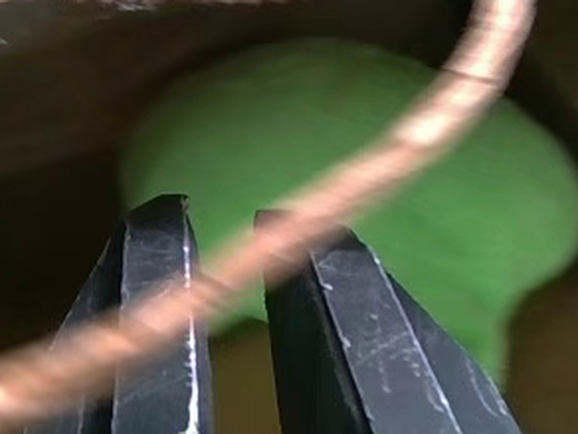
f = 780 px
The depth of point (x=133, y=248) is 8.0 centimetres.
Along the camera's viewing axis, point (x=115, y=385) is 6.4 centimetres out.
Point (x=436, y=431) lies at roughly 6.5 centimetres from the camera.
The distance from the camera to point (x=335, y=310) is 7.3 centimetres.
